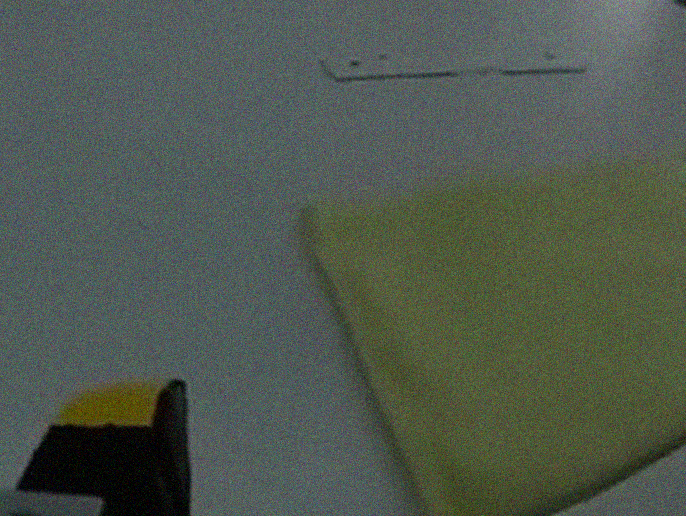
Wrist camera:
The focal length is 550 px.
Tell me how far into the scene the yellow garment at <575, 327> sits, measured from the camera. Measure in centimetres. 27.9
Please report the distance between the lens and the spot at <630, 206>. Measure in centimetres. 35.5
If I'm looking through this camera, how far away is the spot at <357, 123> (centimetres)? 43.5
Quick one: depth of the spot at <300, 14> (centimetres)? 61.8
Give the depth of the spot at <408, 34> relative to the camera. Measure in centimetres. 58.1
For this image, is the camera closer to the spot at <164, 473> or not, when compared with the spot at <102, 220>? Yes.
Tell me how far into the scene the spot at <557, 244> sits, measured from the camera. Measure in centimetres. 32.8
